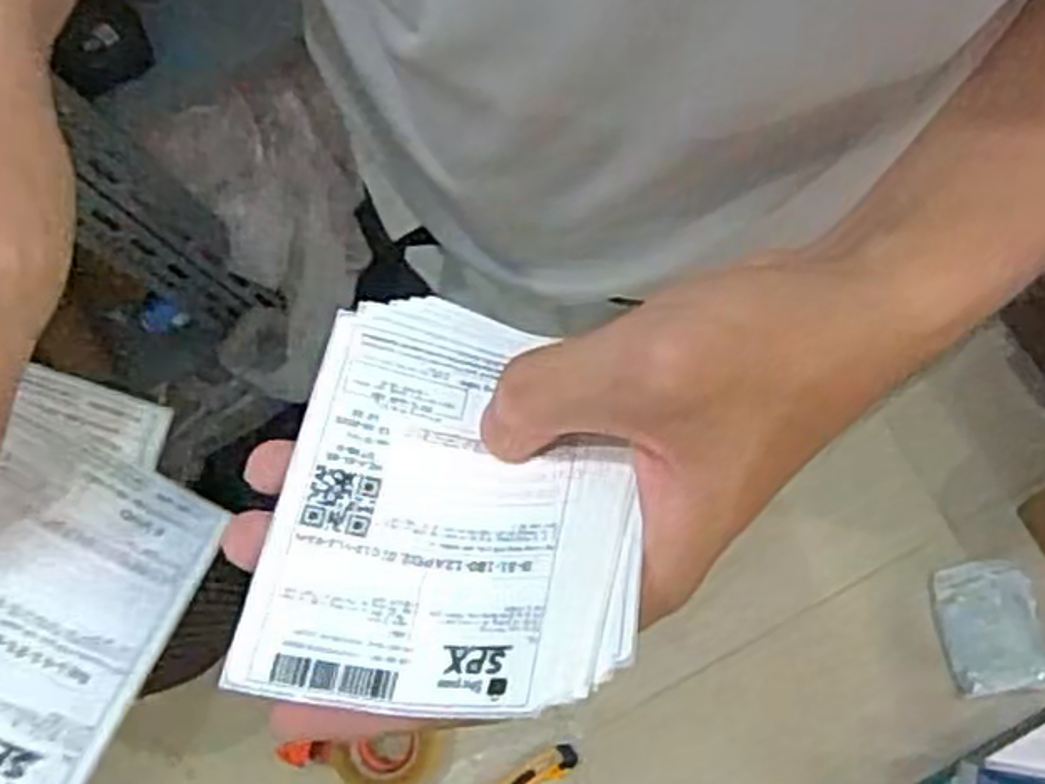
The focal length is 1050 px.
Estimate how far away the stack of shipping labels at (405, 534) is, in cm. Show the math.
Endpoints: (226, 653), (634, 650)
Actual size: about 10.4 cm
Size in the image = sqrt((634 - 226)^2 + (653 - 650)^2) = 408 px
Depth = focal length * actual size / size in the image = 1050 * 10.4 / 408 = 26.8 cm
